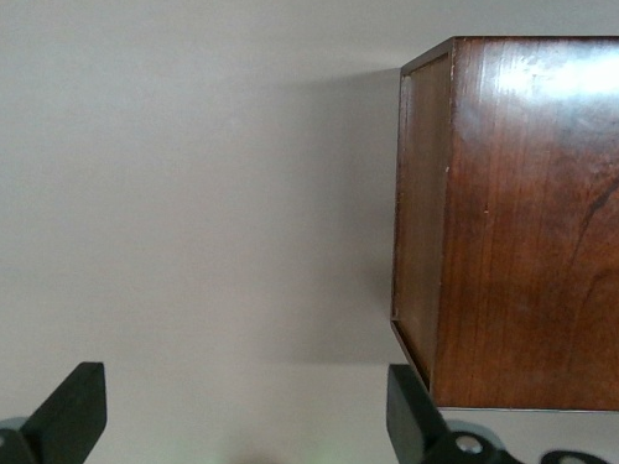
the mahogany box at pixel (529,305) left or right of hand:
right
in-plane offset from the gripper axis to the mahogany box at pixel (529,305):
242 millimetres to the right / 51 millimetres down
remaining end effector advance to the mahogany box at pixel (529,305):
271 millimetres
